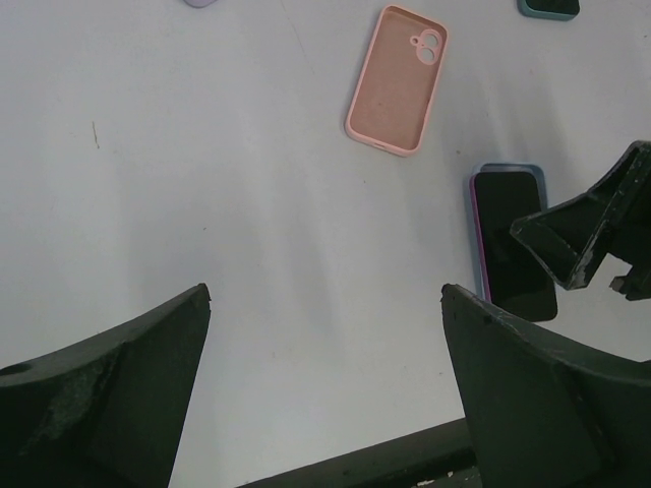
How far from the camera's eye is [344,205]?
37.0 centimetres

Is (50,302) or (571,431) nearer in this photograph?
(571,431)

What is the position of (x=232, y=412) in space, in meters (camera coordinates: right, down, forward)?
(-0.080, 0.137, 0.328)

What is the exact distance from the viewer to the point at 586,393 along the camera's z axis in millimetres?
65

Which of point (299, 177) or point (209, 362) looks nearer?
point (209, 362)

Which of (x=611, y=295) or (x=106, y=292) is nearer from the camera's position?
(x=106, y=292)

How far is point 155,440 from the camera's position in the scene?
0.336 feet

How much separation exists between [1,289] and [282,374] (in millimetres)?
233

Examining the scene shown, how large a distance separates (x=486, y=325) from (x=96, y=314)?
0.316 m

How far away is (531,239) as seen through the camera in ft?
1.005

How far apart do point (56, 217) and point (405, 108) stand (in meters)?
0.328

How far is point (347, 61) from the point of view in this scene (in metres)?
0.392

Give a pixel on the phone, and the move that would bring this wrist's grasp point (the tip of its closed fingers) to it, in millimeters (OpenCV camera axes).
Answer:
[514, 249], offset (180, -15, 231)

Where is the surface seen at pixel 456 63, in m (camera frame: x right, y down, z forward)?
(0.133, -0.193, 0.414)

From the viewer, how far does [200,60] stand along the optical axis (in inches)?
14.39

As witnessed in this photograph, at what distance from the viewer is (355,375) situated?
0.351 metres

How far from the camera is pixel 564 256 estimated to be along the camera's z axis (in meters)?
0.280

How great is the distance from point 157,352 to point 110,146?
299 mm
